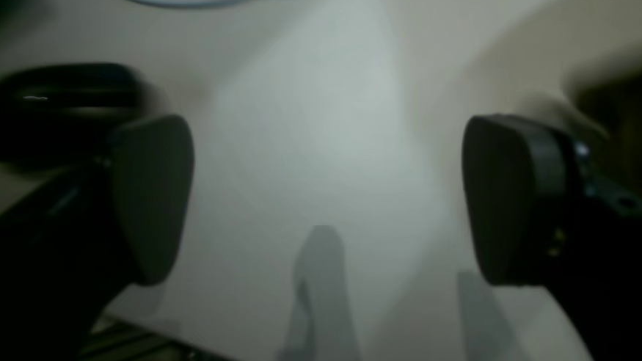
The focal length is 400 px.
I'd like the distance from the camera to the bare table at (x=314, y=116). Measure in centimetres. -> 24.3cm
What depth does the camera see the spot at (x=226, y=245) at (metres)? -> 0.238m
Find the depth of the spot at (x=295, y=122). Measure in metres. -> 0.245m
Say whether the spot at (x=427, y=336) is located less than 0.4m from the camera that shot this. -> Yes
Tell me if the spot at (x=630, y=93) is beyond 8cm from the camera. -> Yes
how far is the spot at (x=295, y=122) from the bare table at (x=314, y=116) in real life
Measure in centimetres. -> 1.2cm
